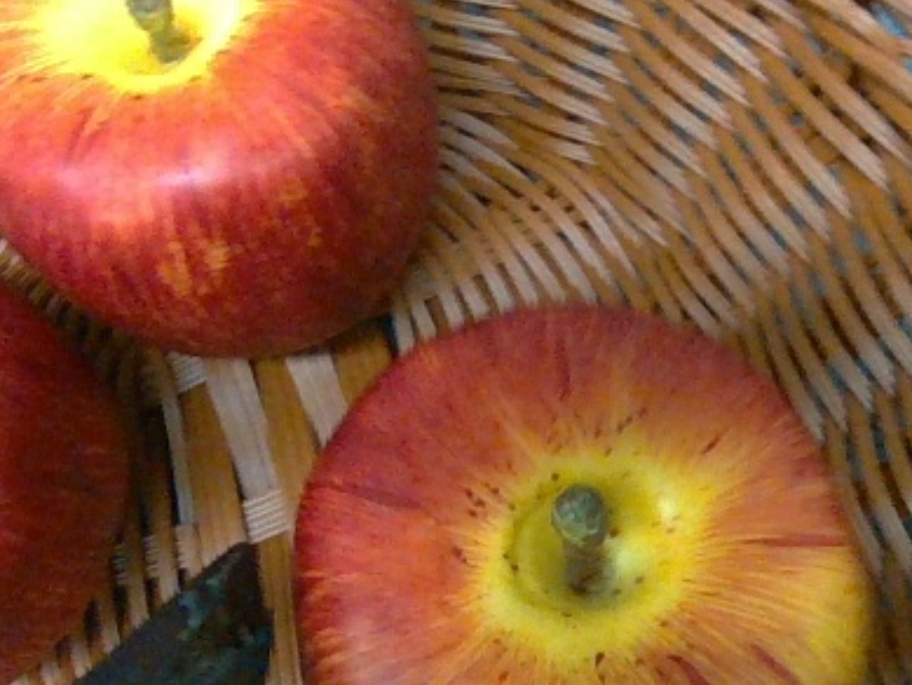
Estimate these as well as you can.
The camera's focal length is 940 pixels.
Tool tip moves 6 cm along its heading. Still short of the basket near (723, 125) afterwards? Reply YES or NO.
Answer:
YES
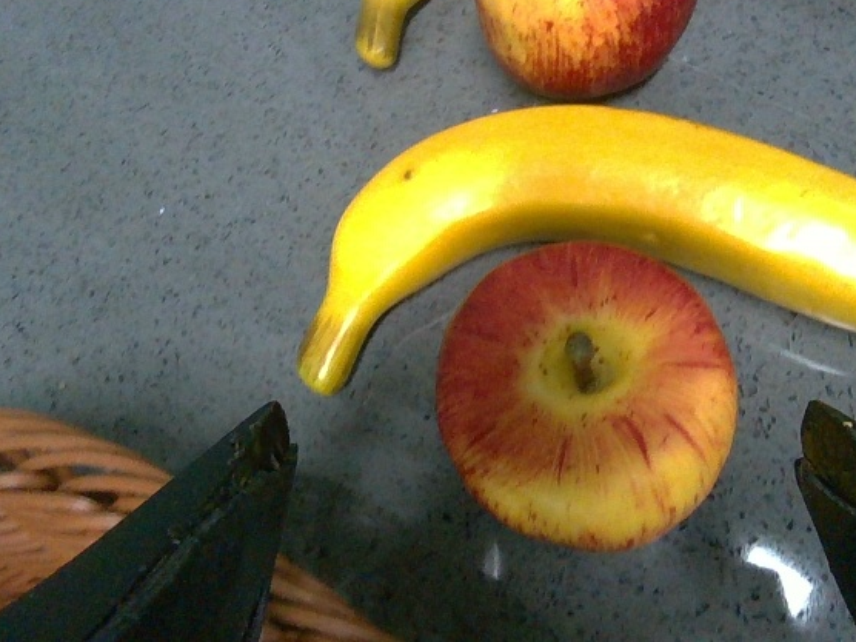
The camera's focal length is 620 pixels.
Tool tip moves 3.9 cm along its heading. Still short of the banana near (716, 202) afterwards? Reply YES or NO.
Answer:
YES
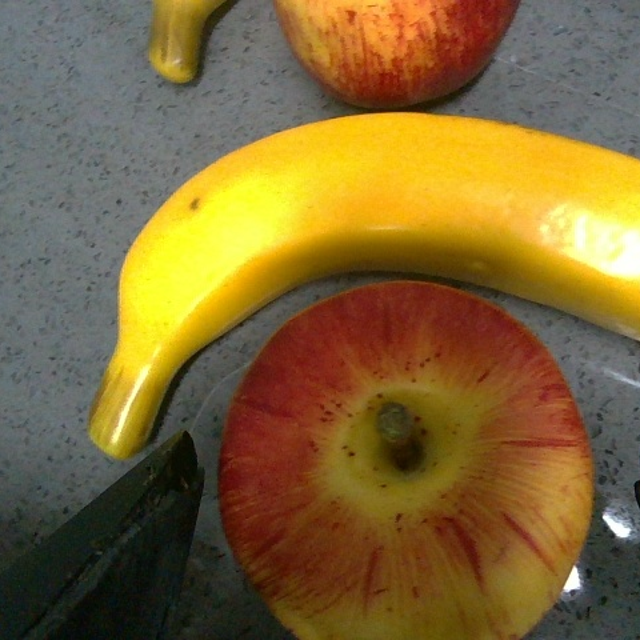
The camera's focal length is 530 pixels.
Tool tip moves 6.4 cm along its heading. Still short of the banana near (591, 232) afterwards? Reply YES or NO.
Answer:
NO
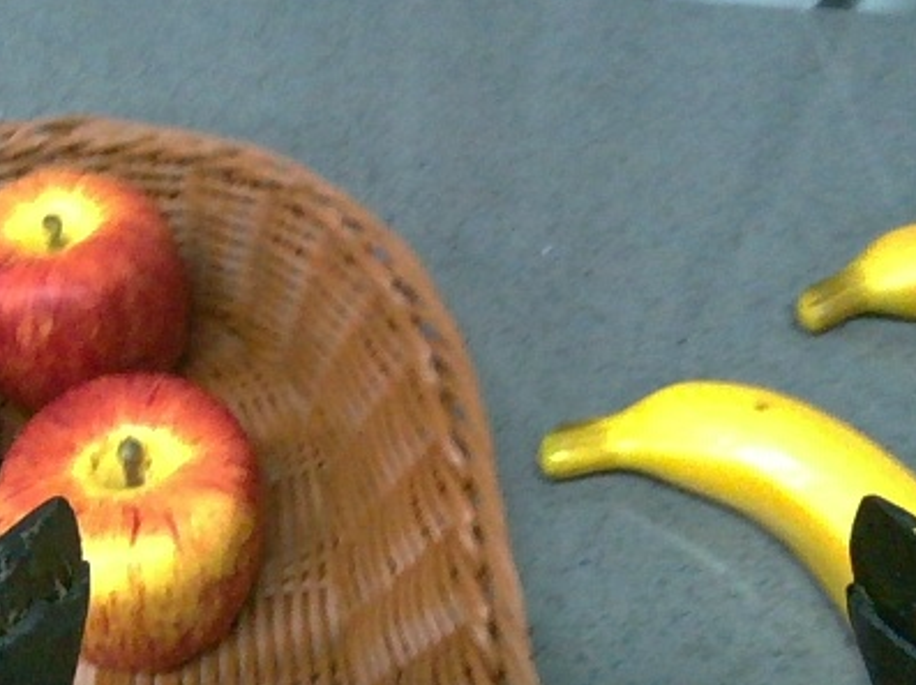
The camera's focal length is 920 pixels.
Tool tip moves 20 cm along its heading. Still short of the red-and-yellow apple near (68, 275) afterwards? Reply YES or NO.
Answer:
NO
